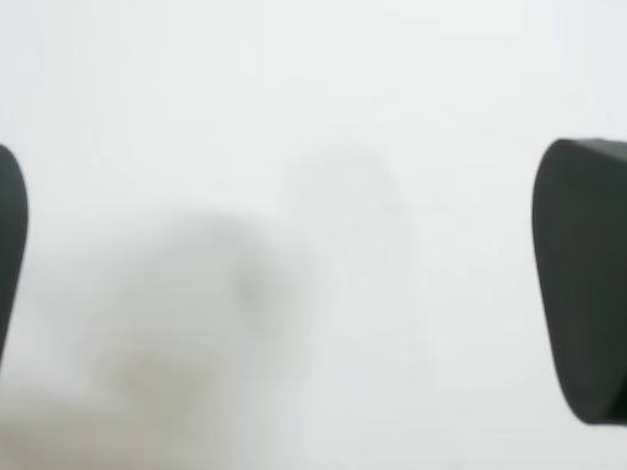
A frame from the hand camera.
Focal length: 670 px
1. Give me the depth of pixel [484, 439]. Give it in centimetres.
15.1 centimetres or so.
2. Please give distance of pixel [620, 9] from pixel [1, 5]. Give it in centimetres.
Around 16.6 centimetres, point to point.
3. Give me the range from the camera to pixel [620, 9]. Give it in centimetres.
Approximately 17.0 centimetres.
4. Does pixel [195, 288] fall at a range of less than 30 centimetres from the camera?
Yes
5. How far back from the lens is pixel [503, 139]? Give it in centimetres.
16.5 centimetres from the camera.
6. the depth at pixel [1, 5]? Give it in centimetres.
Depth: 18.4 centimetres.
